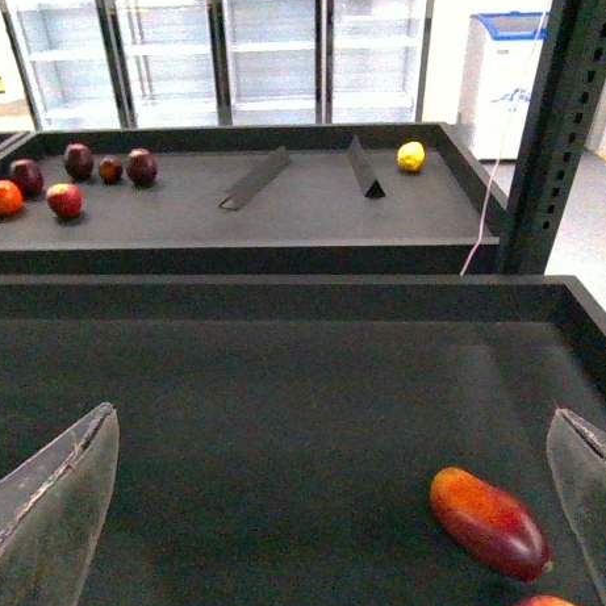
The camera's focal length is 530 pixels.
<question>How much do I need to move up or down, in my own frame, to center the gripper on the elongated orange-red fruit @ (489, 521) in centimeters? Roughly is fine. Reply in plain English.</question>
<answer>In the tool frame, the up-or-down offset from the tool line to the elongated orange-red fruit @ (489, 521) is 33 cm down.</answer>
<question>Estimate how much forward motion is left before the fingertips draw even with the elongated orange-red fruit @ (489, 521). Answer in centimeters. Roughly is fine. Reply in plain English.</question>
<answer>To be level with the elongated orange-red fruit @ (489, 521), the gripper must still advance 24 cm.</answer>
<question>The elongated orange-red fruit @ (489, 521), left of the hand or right of it? Reply in plain English.</question>
<answer>Compared with the jaws, the elongated orange-red fruit @ (489, 521) is off to the right.</answer>
